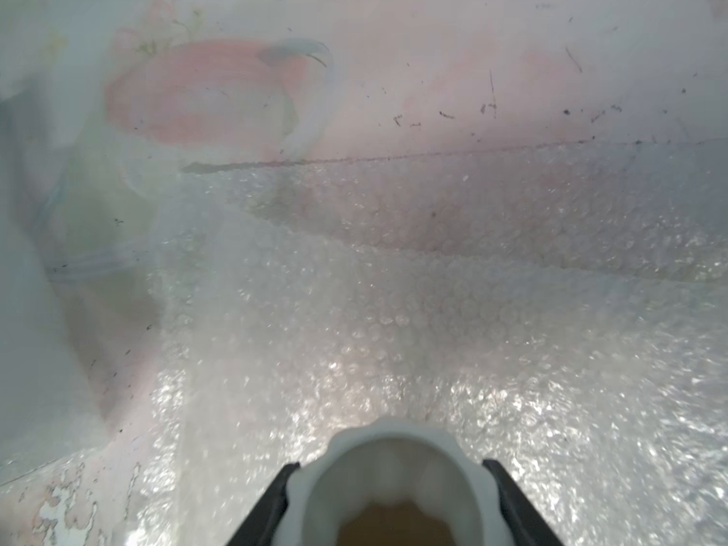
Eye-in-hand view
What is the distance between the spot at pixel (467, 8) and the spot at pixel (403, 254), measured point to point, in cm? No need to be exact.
16 centimetres
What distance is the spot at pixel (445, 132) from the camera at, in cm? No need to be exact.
21 centimetres
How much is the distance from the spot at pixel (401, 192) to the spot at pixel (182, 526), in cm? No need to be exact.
24 centimetres
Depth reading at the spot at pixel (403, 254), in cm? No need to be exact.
20 centimetres
